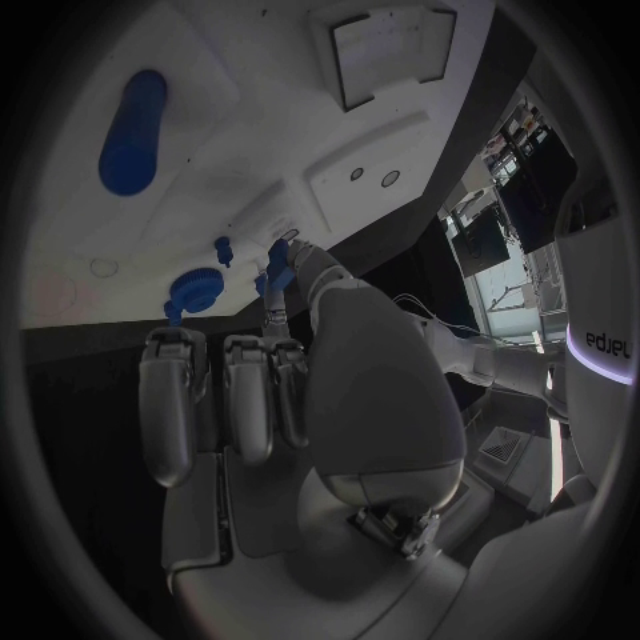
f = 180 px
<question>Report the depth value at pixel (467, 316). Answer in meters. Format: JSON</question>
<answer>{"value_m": 1.097}</answer>
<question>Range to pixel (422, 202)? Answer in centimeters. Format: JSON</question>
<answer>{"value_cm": 26.8}</answer>
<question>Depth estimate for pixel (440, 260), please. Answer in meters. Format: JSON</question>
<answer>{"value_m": 1.164}</answer>
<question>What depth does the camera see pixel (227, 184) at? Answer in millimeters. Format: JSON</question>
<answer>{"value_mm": 97}</answer>
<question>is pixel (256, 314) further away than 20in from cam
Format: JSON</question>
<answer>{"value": false}</answer>
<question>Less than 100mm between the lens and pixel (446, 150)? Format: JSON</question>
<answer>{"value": false}</answer>
